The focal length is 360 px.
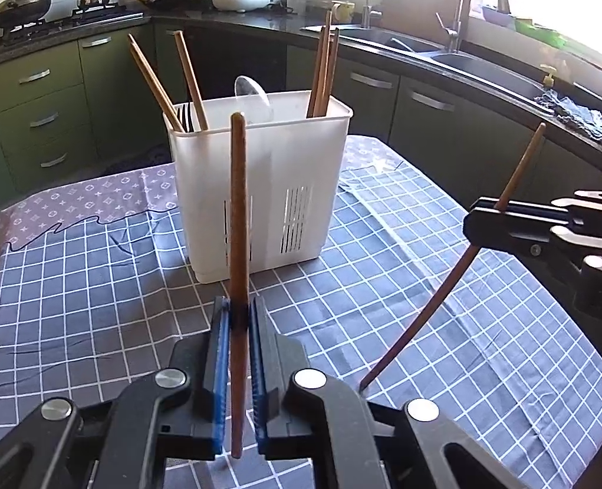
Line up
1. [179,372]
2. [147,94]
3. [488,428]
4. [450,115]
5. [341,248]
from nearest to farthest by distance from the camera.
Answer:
[179,372]
[488,428]
[341,248]
[450,115]
[147,94]

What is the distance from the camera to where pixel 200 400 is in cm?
7.7

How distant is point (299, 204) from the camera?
31.4 centimetres

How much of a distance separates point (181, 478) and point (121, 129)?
6.021 feet

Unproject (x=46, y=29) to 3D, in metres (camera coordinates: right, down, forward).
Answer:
(-1.188, -1.042, 1.197)

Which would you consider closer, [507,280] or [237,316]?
[237,316]

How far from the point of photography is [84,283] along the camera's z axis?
0.315 m

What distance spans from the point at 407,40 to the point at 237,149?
129.4 cm

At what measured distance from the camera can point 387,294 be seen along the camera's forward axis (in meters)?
0.351

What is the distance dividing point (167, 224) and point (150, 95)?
1.599 meters

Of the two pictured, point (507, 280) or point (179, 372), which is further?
point (507, 280)

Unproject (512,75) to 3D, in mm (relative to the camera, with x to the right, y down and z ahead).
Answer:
(731, -528, 962)

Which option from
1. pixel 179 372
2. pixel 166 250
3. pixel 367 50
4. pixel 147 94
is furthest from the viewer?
pixel 147 94

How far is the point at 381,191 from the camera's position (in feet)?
1.603

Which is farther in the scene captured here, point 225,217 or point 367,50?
point 367,50

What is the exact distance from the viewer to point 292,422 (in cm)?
7.4

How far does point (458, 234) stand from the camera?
0.435 metres

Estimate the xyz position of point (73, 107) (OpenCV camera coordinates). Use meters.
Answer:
(-1.044, -0.641, 1.366)

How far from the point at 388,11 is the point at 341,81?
22.06 inches

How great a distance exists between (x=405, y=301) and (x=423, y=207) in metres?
0.176

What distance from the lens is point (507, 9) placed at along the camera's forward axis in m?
0.766

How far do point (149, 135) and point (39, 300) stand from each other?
174.9 centimetres

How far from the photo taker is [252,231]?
0.313 m
